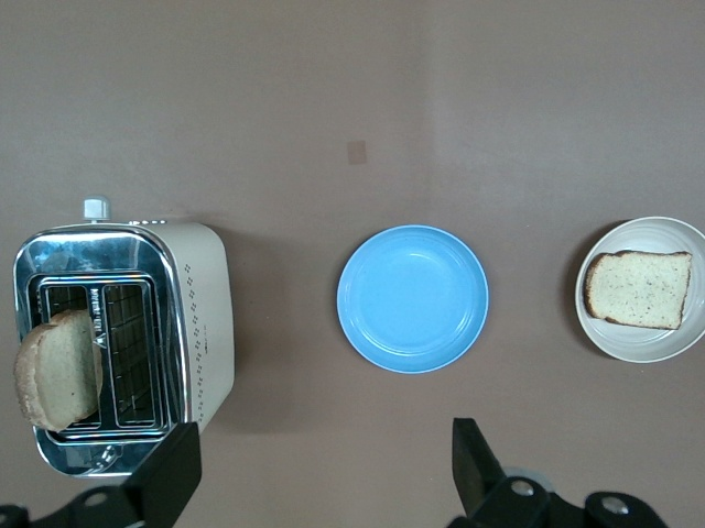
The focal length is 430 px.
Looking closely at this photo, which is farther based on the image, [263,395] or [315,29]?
[263,395]

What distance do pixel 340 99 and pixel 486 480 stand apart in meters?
0.514

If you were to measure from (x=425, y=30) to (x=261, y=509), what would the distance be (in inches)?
27.42

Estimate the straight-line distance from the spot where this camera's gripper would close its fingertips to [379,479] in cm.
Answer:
51.2

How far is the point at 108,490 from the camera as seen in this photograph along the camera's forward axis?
0.107 meters

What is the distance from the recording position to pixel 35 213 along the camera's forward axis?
1.824 ft

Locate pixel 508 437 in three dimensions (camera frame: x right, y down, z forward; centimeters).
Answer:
(21.8, 24.2, 60.8)

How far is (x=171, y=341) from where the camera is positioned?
0.399 m

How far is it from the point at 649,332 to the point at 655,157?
23.6 centimetres

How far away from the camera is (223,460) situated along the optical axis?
23.84 inches

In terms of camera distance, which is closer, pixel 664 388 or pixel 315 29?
pixel 315 29

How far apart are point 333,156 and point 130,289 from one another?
0.288m

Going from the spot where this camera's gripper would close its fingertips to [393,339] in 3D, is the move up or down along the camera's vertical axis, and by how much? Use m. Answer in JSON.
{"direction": "down", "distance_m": 0.033}

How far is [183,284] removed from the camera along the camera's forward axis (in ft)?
1.334

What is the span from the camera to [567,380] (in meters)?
0.599

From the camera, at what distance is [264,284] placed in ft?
1.882

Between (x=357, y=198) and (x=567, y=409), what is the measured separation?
422mm

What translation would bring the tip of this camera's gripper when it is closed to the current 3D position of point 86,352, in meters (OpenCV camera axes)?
(-0.249, 0.018, 0.243)

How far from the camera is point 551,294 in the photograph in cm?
58.3

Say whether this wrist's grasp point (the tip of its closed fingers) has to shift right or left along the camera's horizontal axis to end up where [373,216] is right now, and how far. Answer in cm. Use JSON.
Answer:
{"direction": "right", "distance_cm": 3.4}

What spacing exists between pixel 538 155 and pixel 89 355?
1.871 feet

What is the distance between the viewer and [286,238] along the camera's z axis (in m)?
0.566

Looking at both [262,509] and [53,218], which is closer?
[53,218]

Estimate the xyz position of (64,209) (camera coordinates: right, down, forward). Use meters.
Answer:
(-0.383, -0.078, 0.556)

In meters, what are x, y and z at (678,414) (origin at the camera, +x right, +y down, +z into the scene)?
(0.463, 0.209, 0.608)
